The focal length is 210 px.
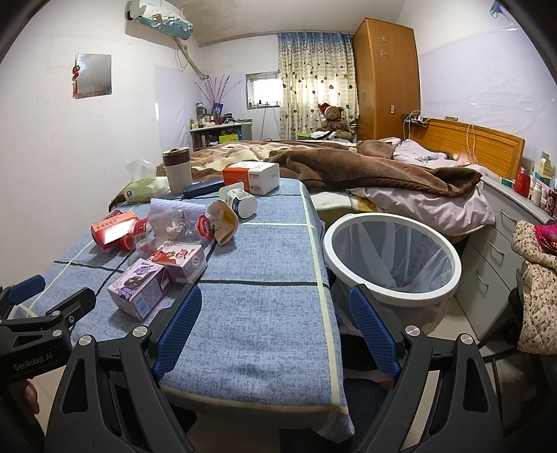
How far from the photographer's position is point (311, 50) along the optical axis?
1998 mm

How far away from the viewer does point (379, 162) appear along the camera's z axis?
2.482 feet

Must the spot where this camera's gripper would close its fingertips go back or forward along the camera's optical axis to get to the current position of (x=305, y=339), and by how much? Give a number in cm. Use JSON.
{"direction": "forward", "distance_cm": 5.8}

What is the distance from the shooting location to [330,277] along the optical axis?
0.291m

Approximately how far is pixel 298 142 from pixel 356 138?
118.5 cm

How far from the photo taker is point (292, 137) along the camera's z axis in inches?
103.11

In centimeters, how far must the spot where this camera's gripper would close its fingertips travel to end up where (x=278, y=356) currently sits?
8.8

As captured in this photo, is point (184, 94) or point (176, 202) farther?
point (184, 94)

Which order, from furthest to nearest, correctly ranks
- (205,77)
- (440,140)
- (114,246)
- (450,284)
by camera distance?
(205,77) > (440,140) > (114,246) > (450,284)

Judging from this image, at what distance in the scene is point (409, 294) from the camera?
0.685ft

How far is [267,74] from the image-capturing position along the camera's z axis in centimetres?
230.1

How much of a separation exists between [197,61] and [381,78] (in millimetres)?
2345

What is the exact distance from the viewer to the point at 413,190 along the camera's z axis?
0.680m

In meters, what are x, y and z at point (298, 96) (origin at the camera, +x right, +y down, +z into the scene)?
(0.332, -1.742, 2.351)

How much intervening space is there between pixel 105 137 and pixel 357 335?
1872 mm

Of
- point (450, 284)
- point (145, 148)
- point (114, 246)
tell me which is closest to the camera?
point (450, 284)

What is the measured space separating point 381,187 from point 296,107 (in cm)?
223.9

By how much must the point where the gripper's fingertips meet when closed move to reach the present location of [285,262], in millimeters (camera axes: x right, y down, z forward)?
(16, 6, 168)

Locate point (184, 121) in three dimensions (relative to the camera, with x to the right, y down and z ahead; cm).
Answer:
(-107.7, -134.5, 221.4)

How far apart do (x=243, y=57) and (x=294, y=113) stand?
111.9cm

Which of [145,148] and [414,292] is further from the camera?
[145,148]

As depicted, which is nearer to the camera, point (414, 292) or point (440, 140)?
point (414, 292)

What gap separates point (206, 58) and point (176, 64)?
707mm

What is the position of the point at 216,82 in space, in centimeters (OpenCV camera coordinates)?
(-77.6, -207.0, 238.2)

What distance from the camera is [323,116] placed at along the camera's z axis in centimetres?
244.9

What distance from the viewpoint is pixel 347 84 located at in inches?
83.99

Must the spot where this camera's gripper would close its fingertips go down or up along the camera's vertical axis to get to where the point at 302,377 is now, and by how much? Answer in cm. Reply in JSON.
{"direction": "down", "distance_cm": 8.7}
